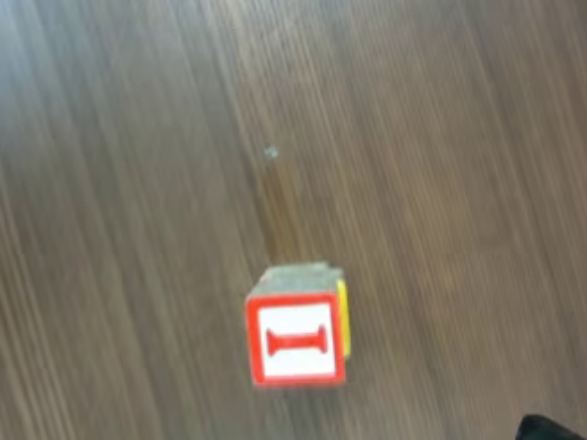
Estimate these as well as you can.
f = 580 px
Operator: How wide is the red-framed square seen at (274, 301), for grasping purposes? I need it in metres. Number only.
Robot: 0.029
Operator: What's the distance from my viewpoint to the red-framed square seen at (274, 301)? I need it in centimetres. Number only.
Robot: 18.3
